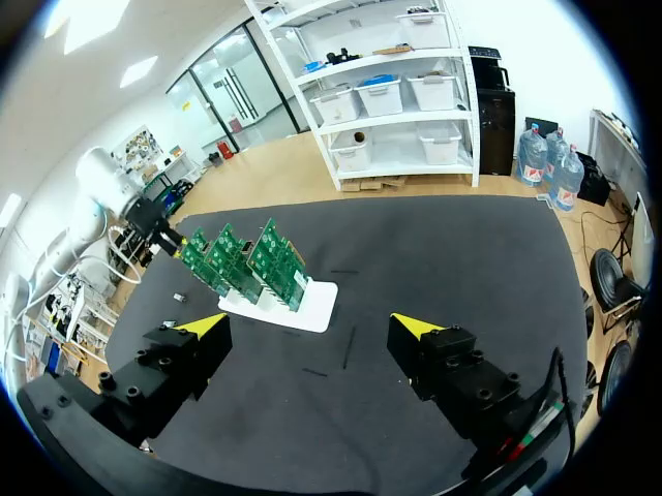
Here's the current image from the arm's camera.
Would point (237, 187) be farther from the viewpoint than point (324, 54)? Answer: yes
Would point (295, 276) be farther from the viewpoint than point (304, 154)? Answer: no
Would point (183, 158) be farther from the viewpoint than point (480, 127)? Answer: yes
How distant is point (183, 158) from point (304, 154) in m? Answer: 3.08m
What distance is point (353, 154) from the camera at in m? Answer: 1.49m
